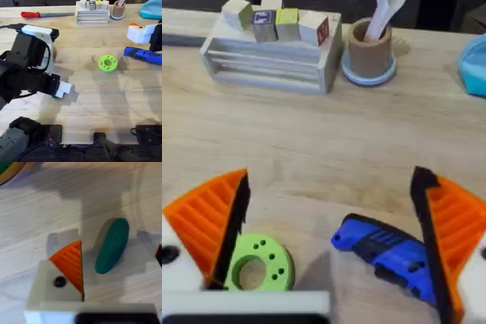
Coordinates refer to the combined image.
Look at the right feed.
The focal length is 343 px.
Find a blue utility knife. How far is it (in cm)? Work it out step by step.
Location: (388, 253)
Edge pixels: (380, 278), (404, 232)
Span in pixels = sqrt((404 - 380)^2 + (278 - 232)^2) = 52 px
Physical span ≈ 5.5 cm
Depth = focal length * physical span / span in pixels = 343 * 5.5 / 52 = 36.3 cm
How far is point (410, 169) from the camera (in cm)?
42.7
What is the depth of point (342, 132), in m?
0.461
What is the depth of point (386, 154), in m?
0.439
